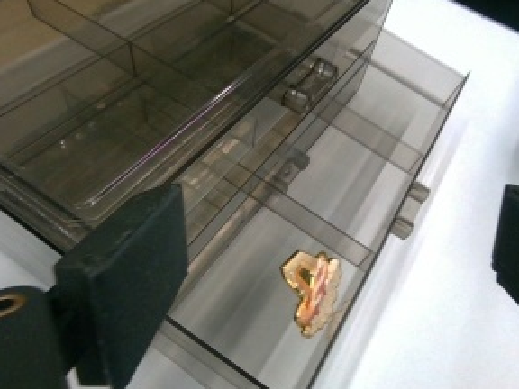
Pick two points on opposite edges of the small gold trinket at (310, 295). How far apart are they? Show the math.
True size ≈ 3.2 cm
Endpoints: (310, 256), (310, 335)
Apparent size = 335 - 256 = 79 px
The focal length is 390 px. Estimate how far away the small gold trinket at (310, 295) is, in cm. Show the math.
Depth = focal length · true size / apparent size = 390 · 3.2 / 79 = 15.8 cm
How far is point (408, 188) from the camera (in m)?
0.186
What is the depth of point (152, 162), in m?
0.112
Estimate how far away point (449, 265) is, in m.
0.239
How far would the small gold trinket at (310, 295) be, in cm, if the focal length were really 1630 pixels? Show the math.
Depth = focal length · true size / apparent size = 1630 · 3.2 / 79 = 66.0 cm
